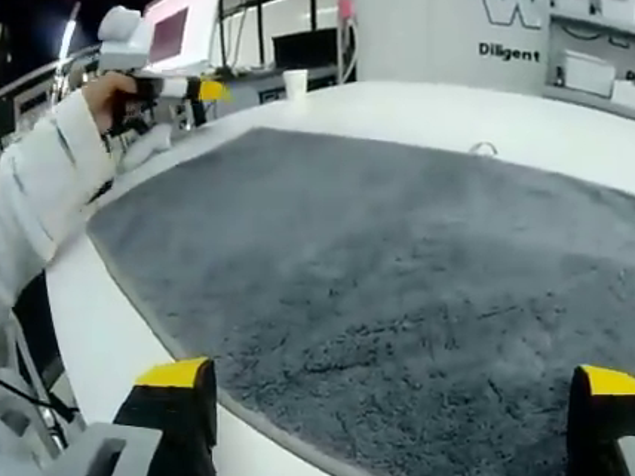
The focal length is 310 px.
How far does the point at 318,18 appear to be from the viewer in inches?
128.30

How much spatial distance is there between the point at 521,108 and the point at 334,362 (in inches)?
28.88

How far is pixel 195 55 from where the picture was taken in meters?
0.534

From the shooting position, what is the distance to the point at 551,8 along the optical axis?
1.135 metres

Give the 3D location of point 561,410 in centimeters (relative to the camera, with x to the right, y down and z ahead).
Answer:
(9.8, 7.7, 8.8)

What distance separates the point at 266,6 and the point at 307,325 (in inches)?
191.49

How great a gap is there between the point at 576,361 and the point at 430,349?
0.247ft

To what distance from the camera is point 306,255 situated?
212 mm

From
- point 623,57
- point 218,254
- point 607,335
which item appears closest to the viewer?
point 607,335

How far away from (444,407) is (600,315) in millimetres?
108

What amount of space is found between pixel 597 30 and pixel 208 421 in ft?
9.418

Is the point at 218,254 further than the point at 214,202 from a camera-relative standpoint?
No

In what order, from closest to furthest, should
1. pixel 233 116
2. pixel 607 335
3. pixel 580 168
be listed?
1. pixel 607 335
2. pixel 580 168
3. pixel 233 116

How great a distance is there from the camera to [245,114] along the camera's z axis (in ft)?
2.414

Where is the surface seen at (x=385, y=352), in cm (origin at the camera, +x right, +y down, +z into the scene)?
(3.0, 5.5, 13.9)

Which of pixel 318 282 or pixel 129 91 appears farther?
pixel 129 91

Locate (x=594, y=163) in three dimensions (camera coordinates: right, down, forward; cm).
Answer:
(36.8, -10.0, 29.2)

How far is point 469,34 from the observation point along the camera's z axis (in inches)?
78.13

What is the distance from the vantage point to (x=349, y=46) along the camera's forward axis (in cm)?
241.9

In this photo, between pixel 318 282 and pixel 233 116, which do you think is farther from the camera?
pixel 233 116

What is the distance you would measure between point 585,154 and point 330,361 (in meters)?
0.454

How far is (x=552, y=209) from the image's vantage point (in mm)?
212

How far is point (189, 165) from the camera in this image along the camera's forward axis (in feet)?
1.411
